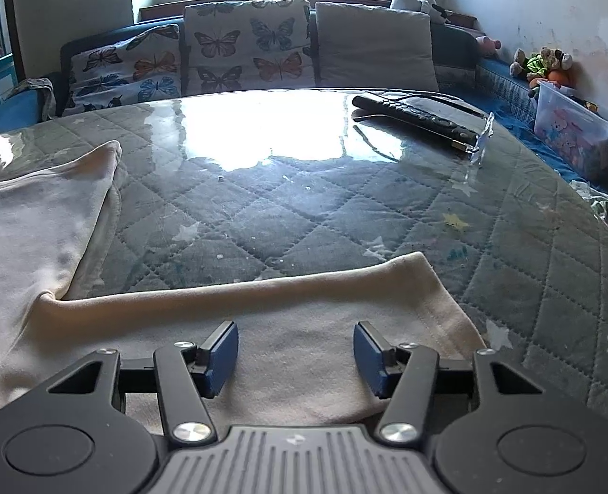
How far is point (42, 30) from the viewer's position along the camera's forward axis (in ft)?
4.44

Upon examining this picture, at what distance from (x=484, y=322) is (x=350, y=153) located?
8.52 inches

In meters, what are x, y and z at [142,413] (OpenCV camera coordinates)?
(-0.068, 0.071, 0.127)

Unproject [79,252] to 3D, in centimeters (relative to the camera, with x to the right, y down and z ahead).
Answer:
(-16.0, 0.4, 21.7)

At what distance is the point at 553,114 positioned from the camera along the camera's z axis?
1.10m

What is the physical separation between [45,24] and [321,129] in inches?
84.64

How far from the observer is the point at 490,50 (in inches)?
63.77

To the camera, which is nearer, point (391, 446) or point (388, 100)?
point (391, 446)

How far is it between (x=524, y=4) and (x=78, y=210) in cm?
220.2

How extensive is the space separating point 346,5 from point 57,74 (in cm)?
157.7

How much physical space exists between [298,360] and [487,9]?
2.46m

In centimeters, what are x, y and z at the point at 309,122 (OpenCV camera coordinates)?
(0.7, -14.7, 40.2)

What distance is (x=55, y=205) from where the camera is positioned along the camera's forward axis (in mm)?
269

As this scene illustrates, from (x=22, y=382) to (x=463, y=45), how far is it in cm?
217.3

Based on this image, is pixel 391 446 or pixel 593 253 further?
pixel 593 253

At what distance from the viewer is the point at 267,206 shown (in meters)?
0.27

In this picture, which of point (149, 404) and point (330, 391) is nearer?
point (149, 404)

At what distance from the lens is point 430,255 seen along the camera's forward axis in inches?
9.16

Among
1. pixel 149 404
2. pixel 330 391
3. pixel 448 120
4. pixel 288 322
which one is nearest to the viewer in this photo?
pixel 149 404

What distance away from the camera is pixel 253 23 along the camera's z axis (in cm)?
142.9

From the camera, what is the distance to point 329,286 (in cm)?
19.6

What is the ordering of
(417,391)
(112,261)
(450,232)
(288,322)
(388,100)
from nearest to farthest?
(417,391) → (288,322) → (112,261) → (450,232) → (388,100)

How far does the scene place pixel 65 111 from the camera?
1.33 meters
